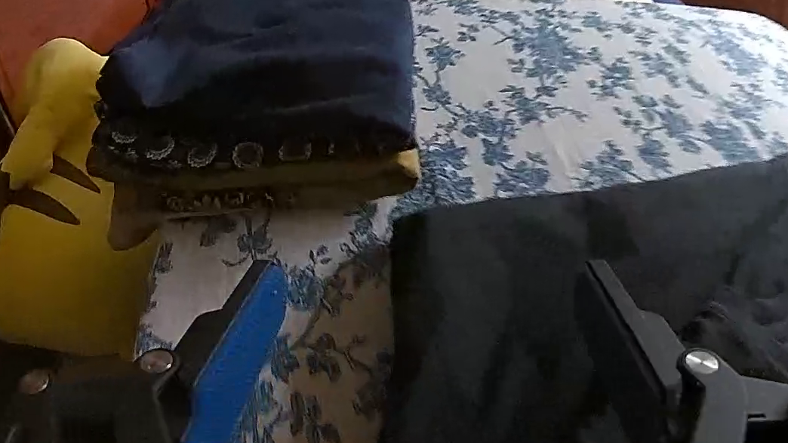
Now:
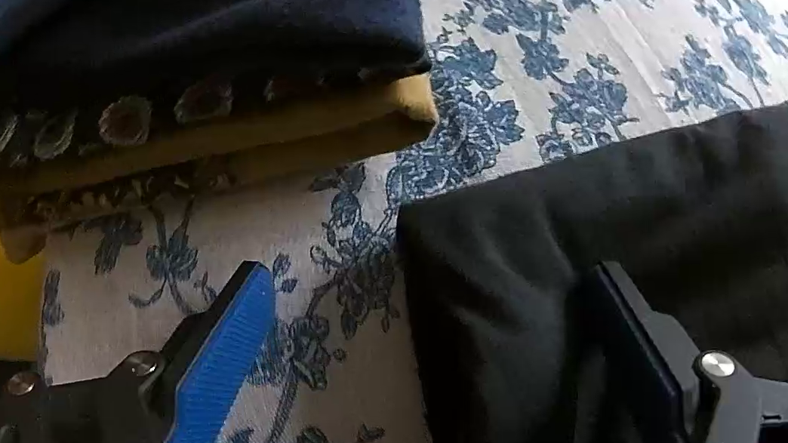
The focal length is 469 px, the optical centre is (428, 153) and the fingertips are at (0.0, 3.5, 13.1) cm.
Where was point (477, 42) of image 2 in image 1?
[456, 142]
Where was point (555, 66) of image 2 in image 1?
[504, 158]
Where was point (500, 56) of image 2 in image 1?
[469, 151]
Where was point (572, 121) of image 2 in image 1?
[508, 190]
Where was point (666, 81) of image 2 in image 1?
[581, 170]
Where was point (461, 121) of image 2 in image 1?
[437, 185]
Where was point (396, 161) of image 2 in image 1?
[396, 203]
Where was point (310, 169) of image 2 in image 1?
[343, 200]
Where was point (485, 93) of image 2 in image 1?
[455, 171]
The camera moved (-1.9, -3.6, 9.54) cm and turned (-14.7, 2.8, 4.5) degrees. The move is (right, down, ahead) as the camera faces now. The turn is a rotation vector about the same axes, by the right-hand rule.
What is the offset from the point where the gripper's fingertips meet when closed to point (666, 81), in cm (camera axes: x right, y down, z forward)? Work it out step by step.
Match in image 1: (581, 170)
Lens distortion: too large to triangulate
Depth: about 16.3 cm
Right of the camera: about 9.2 cm
Down from the camera: about -2.8 cm
From the fingertips = (right, down, depth) - fingertips = (9.2, -2.8, 16.3) - (0.0, 3.5, 13.1) = (9.2, -6.3, 3.2) cm
Would closing now pinch that exact spot? no
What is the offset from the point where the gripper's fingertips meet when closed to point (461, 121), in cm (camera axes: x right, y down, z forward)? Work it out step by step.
Match in image 1: (437, 185)
Lens distortion: small
Corrected for the turn = (437, 185) rotated by (14.7, -2.8, -4.5) degrees = (412, 64)
Disparity in y = 64 - 121 = -57 px
Pixels from centre = 64 - 153 = -89 px
Depth = (focal length * move down - pixels from centre * move ahead) / disparity = (469 * (-3.6) - (-89) * 9.54) / (-57) = (-1688.4 - (-849.06)) / (-57) = -839.34 / (-57) = 14.7 cm
Right of the camera = (x - centre x) * depth / focal length = (461 - 428) * 14.7 / 469 = 1.0 cm
Down from the camera = (y - centre y) * depth / focal length = (121 - 153) * 14.7 / 469 = -1.0 cm
From the fingertips = (right, down, depth) - fingertips = (1.0, -1.0, 14.7) - (0.0, 3.5, 13.1) = (1.0, -4.5, 1.6) cm
Would closing now pinch that exact spot? no
